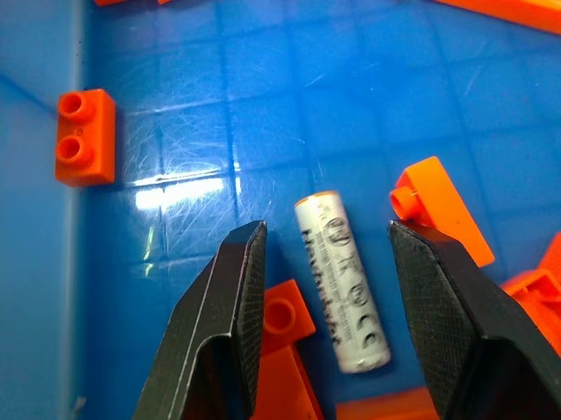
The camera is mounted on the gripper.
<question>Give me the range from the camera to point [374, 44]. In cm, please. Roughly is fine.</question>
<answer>13 centimetres, roughly.</answer>
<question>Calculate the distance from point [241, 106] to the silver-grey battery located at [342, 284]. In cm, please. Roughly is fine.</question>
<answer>About 8 centimetres, straight-line.</answer>
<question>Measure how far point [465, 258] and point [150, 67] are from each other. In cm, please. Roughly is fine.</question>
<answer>Just about 13 centimetres.</answer>
